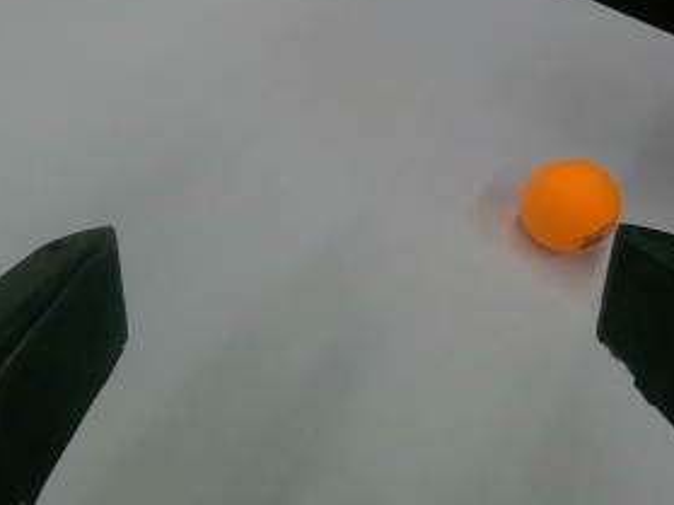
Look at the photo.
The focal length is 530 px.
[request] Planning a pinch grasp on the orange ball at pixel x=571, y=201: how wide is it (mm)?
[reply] about 37 mm
